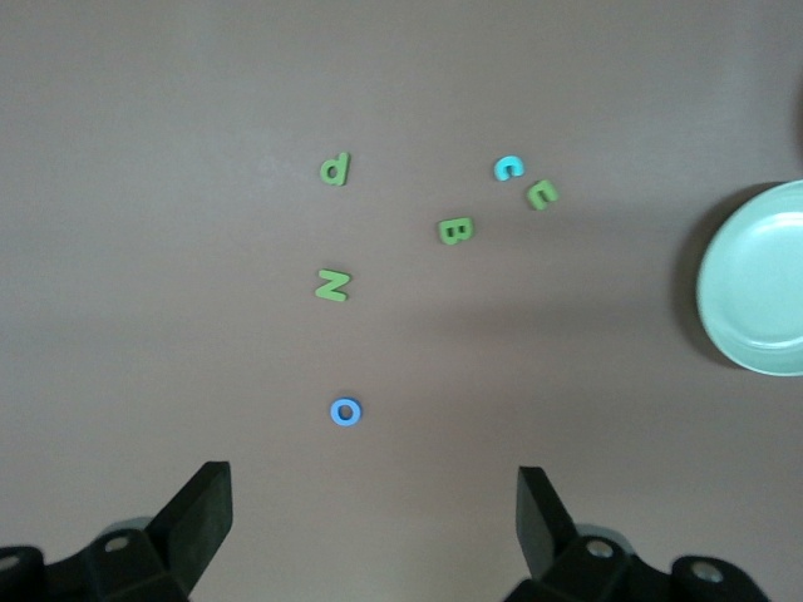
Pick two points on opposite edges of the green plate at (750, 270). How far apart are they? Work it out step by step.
Actual size ≈ 17.3 cm
Edges: (750, 201), (750, 369)
Size in pixels = 369 - 201 = 168 px
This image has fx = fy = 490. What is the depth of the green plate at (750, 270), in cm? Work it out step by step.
Depth = focal length · actual size / size in pixels = 490 · 17.3 / 168 = 50.5 cm
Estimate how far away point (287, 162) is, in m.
0.489
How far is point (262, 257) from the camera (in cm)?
51.1
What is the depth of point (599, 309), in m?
0.514
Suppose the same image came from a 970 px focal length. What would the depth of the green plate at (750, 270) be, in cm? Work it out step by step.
Depth = focal length · actual size / size in pixels = 970 · 17.3 / 168 = 99.9 cm
